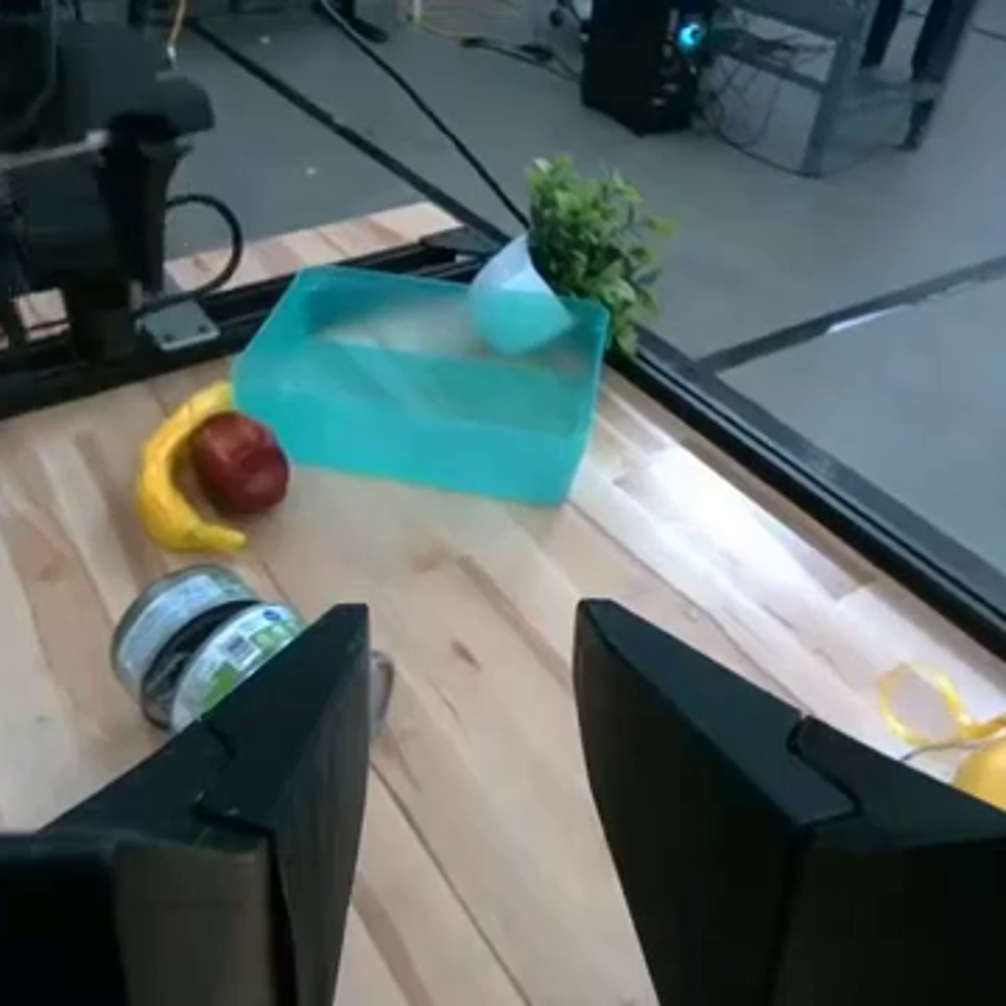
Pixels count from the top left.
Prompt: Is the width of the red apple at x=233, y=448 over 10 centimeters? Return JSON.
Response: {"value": false}

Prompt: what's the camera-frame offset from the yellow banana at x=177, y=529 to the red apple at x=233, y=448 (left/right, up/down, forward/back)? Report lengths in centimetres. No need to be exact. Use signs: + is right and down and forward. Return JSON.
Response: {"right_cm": 3, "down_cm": -5, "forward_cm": 1}

